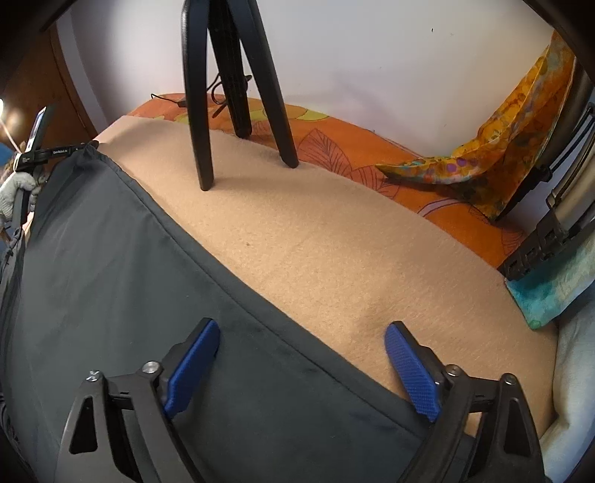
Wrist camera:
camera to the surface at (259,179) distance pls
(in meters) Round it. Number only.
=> 0.15
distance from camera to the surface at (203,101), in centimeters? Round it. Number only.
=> 11
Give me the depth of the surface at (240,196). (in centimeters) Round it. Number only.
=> 14
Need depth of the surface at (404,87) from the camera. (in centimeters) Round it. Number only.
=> 14
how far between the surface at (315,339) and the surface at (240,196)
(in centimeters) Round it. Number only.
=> 10
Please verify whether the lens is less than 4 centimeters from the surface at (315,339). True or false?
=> False.
